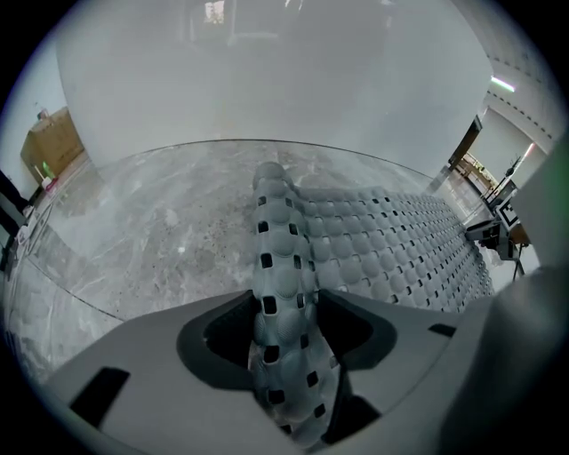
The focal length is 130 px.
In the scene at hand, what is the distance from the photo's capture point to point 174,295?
8.8 centimetres

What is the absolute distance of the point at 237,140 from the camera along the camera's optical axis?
0.853 feet

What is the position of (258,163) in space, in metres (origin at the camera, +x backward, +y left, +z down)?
(-0.212, 0.048, -0.107)

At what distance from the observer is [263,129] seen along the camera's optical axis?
0.833ft

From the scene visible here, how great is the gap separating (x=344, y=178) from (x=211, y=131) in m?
0.296

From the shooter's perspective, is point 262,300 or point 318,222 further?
point 318,222

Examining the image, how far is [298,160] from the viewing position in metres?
0.234

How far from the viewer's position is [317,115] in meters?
0.239

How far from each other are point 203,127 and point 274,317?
357 mm

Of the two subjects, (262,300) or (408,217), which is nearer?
(262,300)

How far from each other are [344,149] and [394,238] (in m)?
0.268

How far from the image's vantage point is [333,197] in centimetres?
17.8

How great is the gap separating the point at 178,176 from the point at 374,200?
12.47 inches

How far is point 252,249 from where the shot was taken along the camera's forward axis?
12.5cm

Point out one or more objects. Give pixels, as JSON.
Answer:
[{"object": "raised ridge", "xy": [283, 267]}]

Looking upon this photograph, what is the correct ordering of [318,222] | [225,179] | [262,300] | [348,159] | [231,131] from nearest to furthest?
[262,300] → [318,222] → [225,179] → [231,131] → [348,159]

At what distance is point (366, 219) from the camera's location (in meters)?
0.165

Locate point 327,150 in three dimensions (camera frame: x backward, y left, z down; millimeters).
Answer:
(-283, -96, -178)
